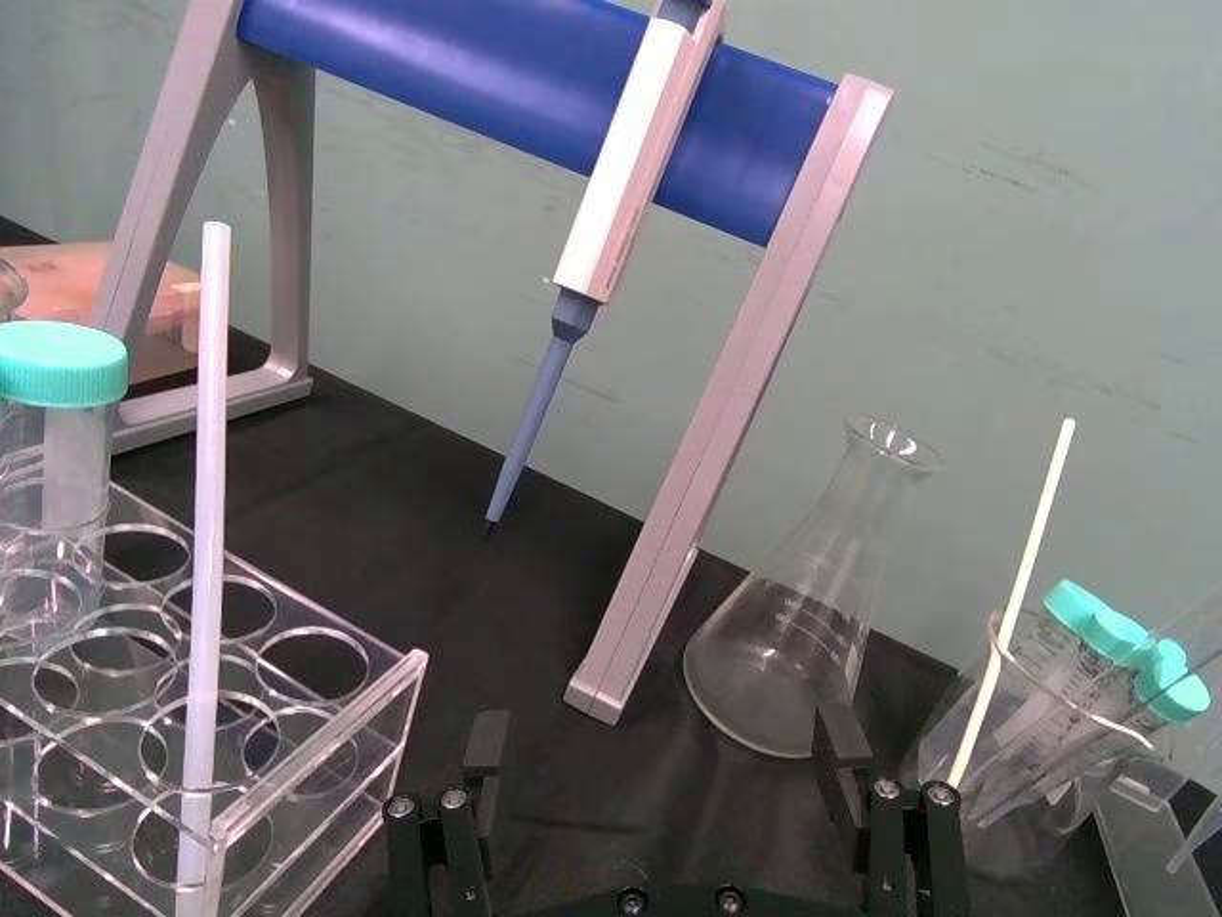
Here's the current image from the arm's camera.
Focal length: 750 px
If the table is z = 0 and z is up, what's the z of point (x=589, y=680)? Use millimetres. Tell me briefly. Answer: Point (x=589, y=680) is 16 mm above the table.
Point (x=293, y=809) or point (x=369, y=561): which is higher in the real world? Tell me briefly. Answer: Of point (x=293, y=809) and point (x=369, y=561), point (x=293, y=809) is higher.
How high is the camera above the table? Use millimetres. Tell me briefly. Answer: The lens's height over the table is 234 mm.
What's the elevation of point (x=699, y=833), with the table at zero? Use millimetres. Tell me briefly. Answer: Measured up from the table, point (x=699, y=833) is at 0 mm.
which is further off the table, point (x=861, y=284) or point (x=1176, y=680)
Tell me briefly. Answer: Of point (x=861, y=284) and point (x=1176, y=680), point (x=861, y=284) is higher.
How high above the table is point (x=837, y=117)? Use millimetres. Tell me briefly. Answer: Measured up from the table, point (x=837, y=117) is at 254 mm.
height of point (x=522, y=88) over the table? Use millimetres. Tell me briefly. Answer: Relative to the table, the height of point (x=522, y=88) is 225 mm.
